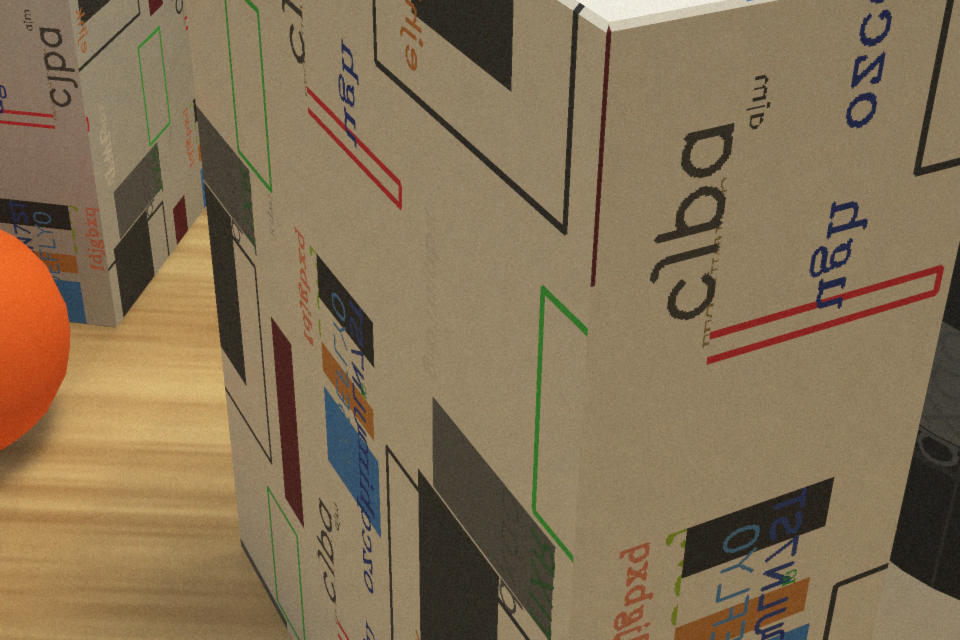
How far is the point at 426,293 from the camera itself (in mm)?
221

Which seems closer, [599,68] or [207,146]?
[599,68]

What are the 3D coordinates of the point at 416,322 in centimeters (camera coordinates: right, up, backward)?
(-1.0, 0.0, -22.8)

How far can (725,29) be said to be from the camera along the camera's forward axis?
0.16 meters

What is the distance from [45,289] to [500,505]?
0.749 feet

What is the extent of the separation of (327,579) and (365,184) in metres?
0.11

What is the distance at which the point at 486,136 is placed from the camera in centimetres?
18.8

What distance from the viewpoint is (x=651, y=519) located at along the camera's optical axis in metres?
0.20

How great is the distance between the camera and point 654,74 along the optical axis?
161mm

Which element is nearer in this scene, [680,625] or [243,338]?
[680,625]

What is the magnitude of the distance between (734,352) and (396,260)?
0.06 m

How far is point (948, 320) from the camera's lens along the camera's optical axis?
29.2 cm

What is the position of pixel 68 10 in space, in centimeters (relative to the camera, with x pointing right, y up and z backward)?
(-11.8, 8.8, -41.7)

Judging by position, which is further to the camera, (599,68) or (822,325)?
(822,325)

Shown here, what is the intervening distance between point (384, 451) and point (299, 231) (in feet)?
0.15

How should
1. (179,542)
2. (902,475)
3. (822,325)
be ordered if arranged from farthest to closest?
(179,542), (902,475), (822,325)

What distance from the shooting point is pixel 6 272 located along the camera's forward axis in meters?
0.39

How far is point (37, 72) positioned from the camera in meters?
0.43

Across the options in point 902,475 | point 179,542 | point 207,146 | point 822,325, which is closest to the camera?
point 822,325

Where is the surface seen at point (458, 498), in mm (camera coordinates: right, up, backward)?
(-3, -28, -230)

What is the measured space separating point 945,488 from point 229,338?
16.4 centimetres

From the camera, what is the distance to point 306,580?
333 mm

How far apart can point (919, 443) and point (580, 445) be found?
0.15 metres
